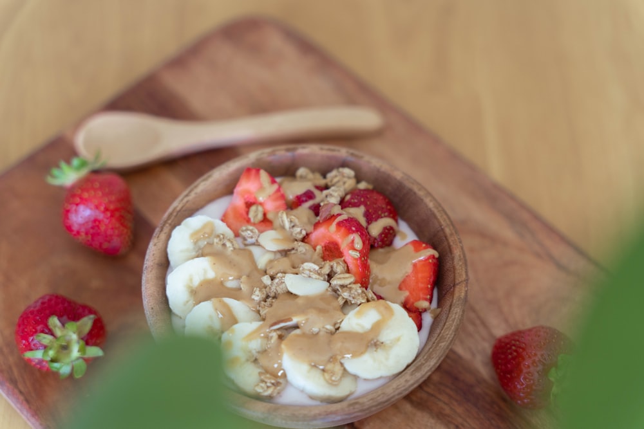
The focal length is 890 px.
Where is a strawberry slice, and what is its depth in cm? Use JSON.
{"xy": [420, 278], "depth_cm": 32.7}
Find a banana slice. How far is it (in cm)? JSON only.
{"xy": [380, 339], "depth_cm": 30.8}
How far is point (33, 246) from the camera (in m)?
0.375
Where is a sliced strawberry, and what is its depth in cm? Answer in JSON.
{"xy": [344, 244], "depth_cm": 32.2}
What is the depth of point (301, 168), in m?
0.360
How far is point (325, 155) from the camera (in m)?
0.358
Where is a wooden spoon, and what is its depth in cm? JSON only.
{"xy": [197, 137], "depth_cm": 40.4}
